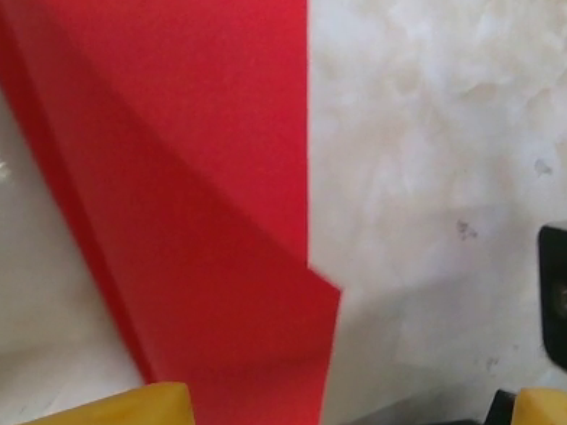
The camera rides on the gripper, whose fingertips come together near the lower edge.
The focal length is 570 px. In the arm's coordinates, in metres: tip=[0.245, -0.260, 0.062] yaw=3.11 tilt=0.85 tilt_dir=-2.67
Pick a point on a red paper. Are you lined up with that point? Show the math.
Red paper: pixel (145, 41)
Where the gripper would land, going straight down: (216, 351)
Gap right in the picture: about -0.012 m
Gap up in the picture: about 0.065 m
Picture right, in the arm's axes = (cos(yaw), sin(yaw)) = (cos(3.11), sin(3.11)) = (-1.000, 0.032)
Picture up, in the arm's axes = (-sin(yaw), cos(yaw)) = (-0.032, -1.000)
Move = gap right * picture right + gap up * picture up = -0.012 * (-1.000, 0.032) + 0.065 * (-0.032, -1.000) = (0.010, -0.065) m
Goal = tip + move = (0.245, -0.260) + (0.010, -0.065) = (0.255, -0.325) m
Length of the move = sqrt(0.010^2 + (-0.065)^2) = 0.066 m
Lined up (within 0.02 m)? 0.066 >= 0.02, so no
